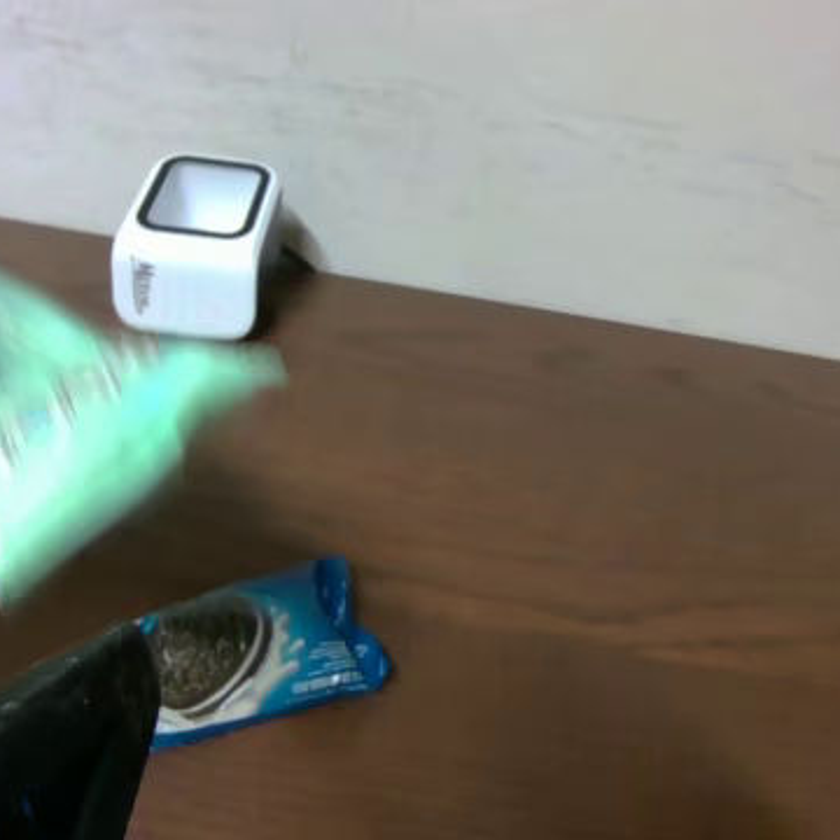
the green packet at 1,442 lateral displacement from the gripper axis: left: 11.1cm
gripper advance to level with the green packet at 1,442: 6.9cm
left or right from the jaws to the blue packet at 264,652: left
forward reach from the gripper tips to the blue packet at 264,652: 12.7cm
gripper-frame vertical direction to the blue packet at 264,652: down
